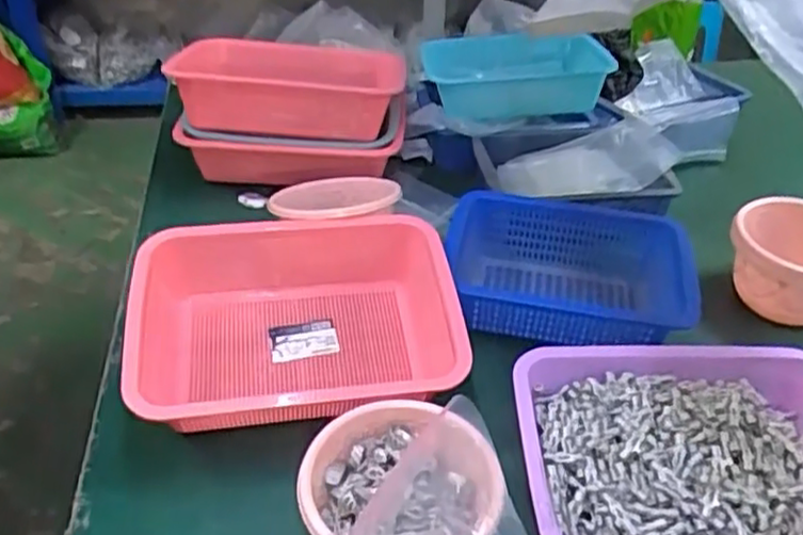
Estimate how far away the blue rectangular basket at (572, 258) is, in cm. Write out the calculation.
Edge pixels: (446, 256), (700, 292)
True size ≈ 28.5 cm
Apparent size = sqrt((700 - 446)^2 + (292 - 256)^2) = 257 px
Focal length ≈ 730 px
Distance from the camera = focal length * true size / apparent size = 730 * 28.5 / 257 = 81.0 cm
